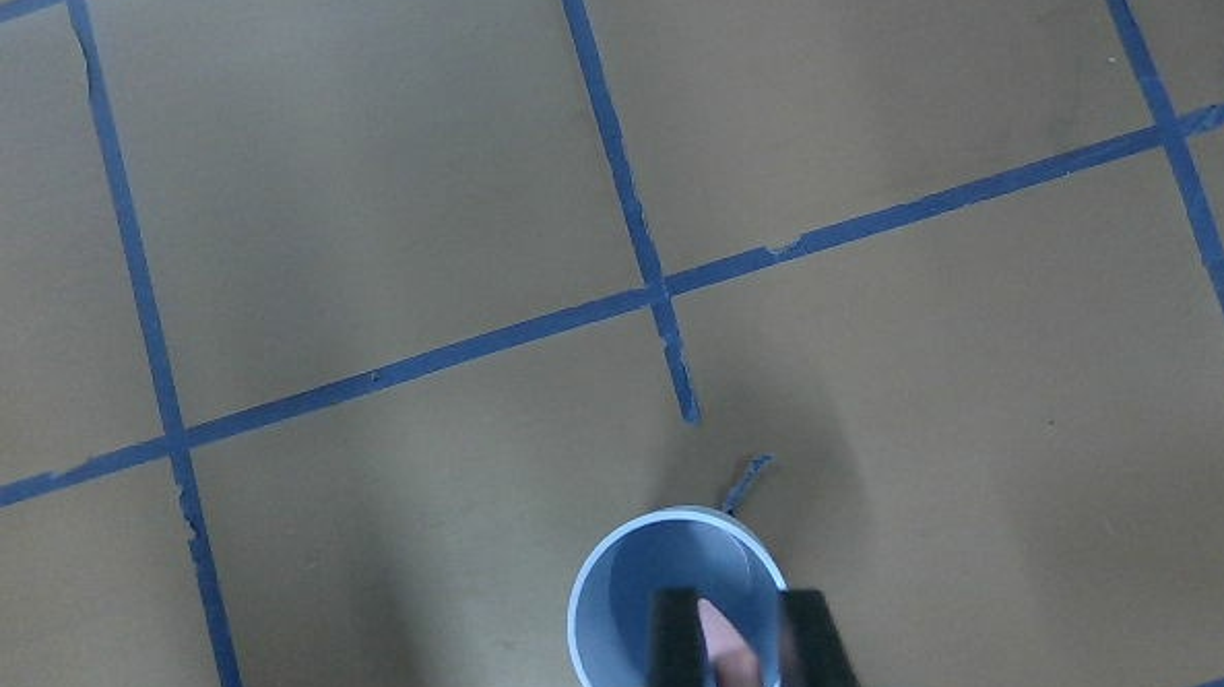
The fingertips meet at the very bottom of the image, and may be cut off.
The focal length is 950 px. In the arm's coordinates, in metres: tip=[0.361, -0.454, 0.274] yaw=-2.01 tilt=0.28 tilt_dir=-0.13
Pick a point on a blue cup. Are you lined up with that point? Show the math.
Blue cup: at (698, 549)
Going straight down, the gripper lands at: (747, 553)
Offset right in the picture ≈ -0.022 m
Offset up in the picture ≈ -0.003 m
Picture right, in the arm's axes = (cos(yaw), sin(yaw)) = (cos(-2.01), sin(-2.01)) = (-0.425, -0.905)
Picture up, in the arm's axes = (-sin(yaw), cos(yaw)) = (0.905, -0.425)
Move = offset right × picture right + offset up × picture up = -0.022 × (-0.425, -0.905) + (-0.003) × (0.905, -0.425) = (0.007, 0.021) m
New position = tip + move = (0.361, -0.454) + (0.007, 0.021) = (0.368, -0.433) m
Distance to move = √(0.007² + 0.021²) = 0.022 m
Lined up (within 0.02 m)? 0.022 ≥ 0.02, so no
